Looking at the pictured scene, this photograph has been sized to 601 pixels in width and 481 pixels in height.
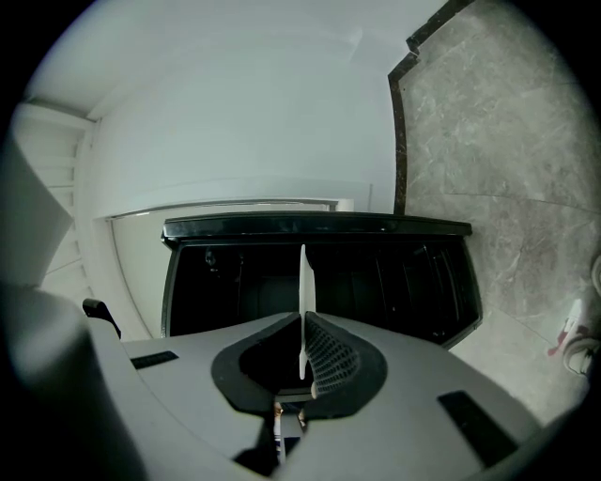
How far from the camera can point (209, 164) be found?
0.696 metres

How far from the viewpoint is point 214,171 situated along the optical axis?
70.7 cm

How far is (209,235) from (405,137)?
4.173ft

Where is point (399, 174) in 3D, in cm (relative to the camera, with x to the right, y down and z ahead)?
(65.0, -44.3, 79.7)

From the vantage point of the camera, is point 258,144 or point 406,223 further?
point 258,144

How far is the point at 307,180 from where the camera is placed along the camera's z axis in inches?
29.75

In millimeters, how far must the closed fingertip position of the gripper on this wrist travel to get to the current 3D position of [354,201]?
812

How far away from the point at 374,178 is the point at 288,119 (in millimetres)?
617

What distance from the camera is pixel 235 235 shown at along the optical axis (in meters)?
0.298

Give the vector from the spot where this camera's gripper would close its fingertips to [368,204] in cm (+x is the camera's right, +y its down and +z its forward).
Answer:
(41.1, -27.2, 70.7)

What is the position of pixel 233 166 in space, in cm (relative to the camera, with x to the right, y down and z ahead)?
(-39.8, -41.9, 71.1)

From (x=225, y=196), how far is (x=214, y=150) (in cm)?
29.6

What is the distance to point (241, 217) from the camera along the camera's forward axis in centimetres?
29.6

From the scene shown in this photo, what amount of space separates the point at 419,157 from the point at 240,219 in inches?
42.10

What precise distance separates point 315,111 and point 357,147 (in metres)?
0.335

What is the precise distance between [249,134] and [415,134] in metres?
1.054

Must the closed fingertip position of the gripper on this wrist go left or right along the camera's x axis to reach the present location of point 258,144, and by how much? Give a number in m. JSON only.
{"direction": "left", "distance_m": 0.243}

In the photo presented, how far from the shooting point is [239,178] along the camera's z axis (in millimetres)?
729

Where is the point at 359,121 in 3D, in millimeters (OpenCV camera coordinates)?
(347, -731, 692)

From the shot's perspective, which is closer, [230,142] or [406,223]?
[406,223]

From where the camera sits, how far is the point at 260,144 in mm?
693

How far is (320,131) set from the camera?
695 millimetres

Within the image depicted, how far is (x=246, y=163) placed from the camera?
0.713 metres

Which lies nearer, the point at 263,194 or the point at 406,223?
the point at 406,223
